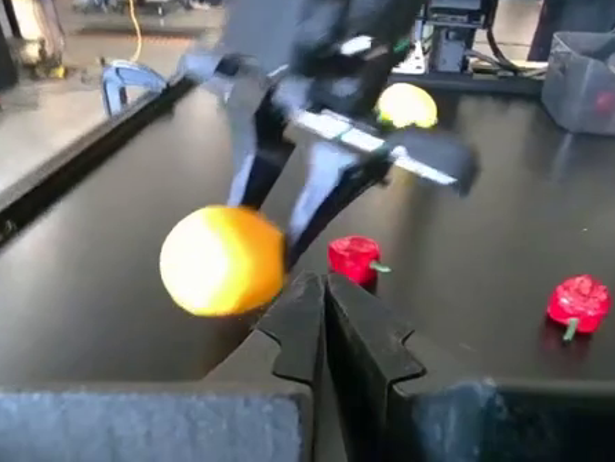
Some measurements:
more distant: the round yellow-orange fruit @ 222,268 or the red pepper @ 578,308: The red pepper.
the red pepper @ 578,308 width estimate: 3.5 centimetres.
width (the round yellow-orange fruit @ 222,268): 6.3 centimetres.
